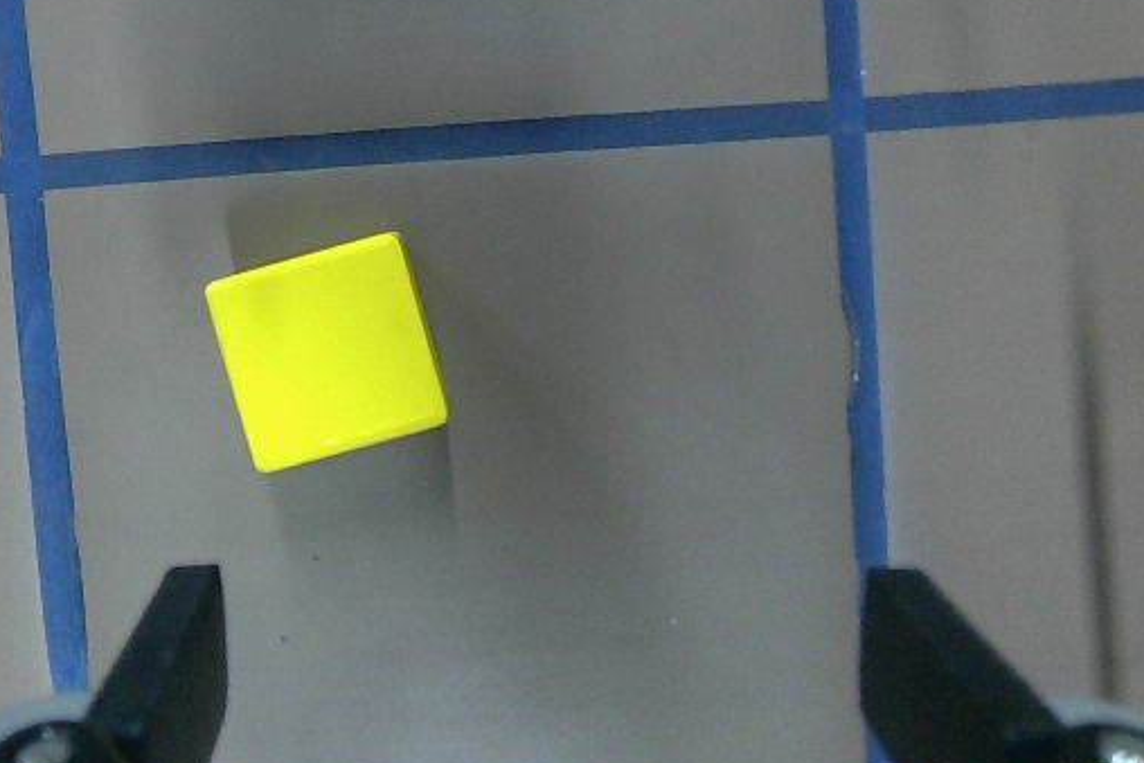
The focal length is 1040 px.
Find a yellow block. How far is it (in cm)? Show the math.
Location: (327, 352)
Edge pixels: (230, 380), (425, 326)
Size in the image = sqrt((425 - 230)^2 + (380 - 326)^2) = 202 px
Actual size: about 4.8 cm
Distance from the camera = focal length * actual size / size in the image = 1040 * 4.8 / 202 = 24.7 cm
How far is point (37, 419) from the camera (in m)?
0.302
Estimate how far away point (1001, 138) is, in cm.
30.2
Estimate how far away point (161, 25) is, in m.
0.299
